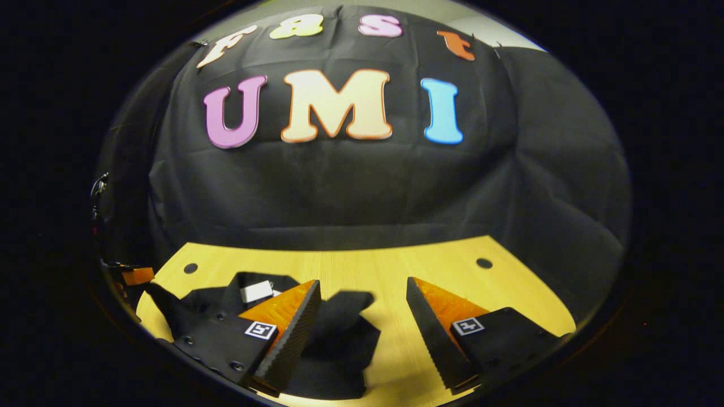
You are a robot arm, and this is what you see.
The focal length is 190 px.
nearest pick (the spot at (x=320, y=279), the spot at (x=328, y=125)) = spot at (x=320, y=279)
the pale wooden tabletop located at (x=362, y=266) vs the spot at (x=319, y=196) nearer = pale wooden tabletop located at (x=362, y=266)
the spot at (x=453, y=230) depth (from camera) (mm) = 737
the spot at (x=226, y=254) observed depth (mm) = 430
